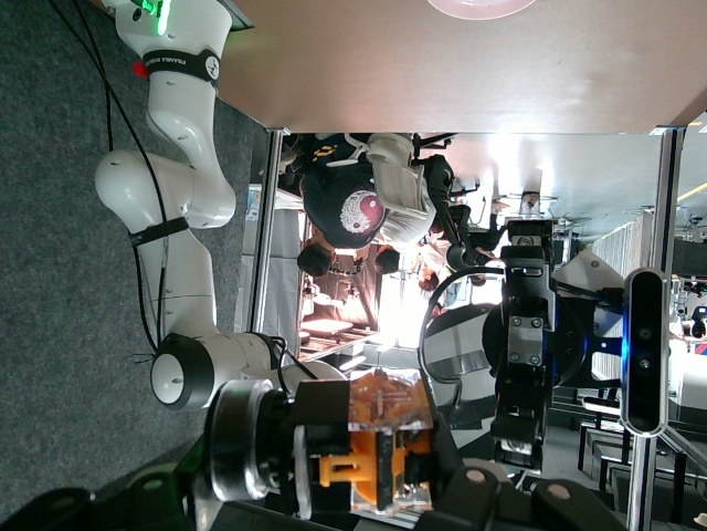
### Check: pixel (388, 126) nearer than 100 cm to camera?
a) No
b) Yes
a) No

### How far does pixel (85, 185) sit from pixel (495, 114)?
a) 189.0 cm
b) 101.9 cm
b) 101.9 cm

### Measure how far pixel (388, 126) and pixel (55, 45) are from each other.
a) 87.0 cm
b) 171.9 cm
a) 87.0 cm

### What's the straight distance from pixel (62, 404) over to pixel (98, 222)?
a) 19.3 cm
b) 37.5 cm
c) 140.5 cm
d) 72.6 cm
b) 37.5 cm

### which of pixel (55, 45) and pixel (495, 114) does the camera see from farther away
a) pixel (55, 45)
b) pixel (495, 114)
b) pixel (495, 114)

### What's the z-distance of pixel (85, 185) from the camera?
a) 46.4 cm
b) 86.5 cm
b) 86.5 cm

